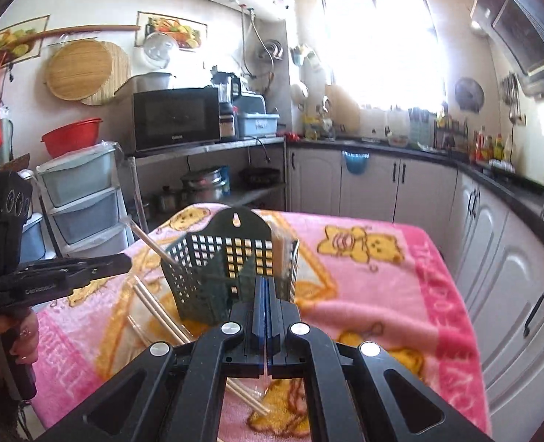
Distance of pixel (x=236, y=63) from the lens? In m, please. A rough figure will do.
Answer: 1.53 m
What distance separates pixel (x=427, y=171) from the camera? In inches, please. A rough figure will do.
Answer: 46 in
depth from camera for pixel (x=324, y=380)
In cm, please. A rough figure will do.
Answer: 5 cm
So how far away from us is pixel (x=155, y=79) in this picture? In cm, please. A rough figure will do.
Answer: 75 cm
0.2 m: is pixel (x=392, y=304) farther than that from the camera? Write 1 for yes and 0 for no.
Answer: 1
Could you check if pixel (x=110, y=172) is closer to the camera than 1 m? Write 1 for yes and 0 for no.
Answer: 1
